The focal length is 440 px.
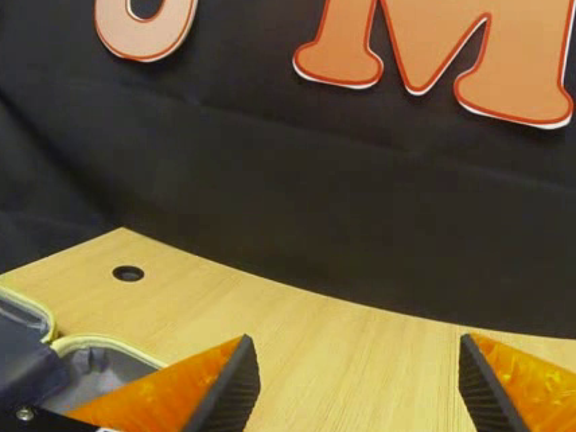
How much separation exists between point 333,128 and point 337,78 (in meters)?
0.075

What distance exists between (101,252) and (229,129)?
0.364 m

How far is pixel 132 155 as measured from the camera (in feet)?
2.353

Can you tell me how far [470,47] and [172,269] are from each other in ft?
1.984

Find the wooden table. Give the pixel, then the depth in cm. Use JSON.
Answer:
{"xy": [350, 369], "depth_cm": 54.4}

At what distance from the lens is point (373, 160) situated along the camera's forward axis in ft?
1.814

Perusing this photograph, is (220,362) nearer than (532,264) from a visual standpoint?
Yes

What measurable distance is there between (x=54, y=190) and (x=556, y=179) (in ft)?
2.990

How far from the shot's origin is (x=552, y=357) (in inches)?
21.88

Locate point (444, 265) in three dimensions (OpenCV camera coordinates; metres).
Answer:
(0.221, 0.087, 0.590)

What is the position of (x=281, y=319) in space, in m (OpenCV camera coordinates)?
(-0.013, 0.179, 0.642)

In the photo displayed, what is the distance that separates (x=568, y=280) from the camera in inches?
20.59

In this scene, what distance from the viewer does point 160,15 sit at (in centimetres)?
58.6

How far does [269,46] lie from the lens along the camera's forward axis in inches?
21.20

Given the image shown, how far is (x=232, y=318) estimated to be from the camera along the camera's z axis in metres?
0.628

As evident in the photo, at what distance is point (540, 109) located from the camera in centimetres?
43.3

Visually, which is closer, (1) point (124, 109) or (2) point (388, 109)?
(2) point (388, 109)

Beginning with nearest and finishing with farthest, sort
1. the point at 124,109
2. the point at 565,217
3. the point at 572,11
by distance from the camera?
1. the point at 572,11
2. the point at 565,217
3. the point at 124,109
